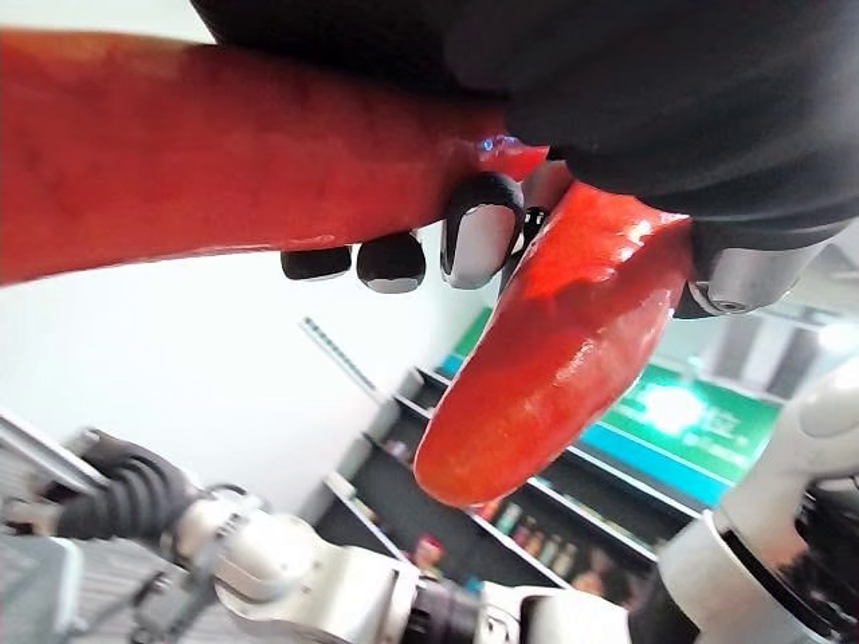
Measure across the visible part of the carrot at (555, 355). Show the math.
True size ≈ 3.9 cm
Opposite edges: (490, 318), (621, 394)
Apparent size = √((621 − 490)² + (394 − 318)²) = 151 px
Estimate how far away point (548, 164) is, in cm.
12.9
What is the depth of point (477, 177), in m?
0.095
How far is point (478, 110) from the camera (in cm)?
8.9
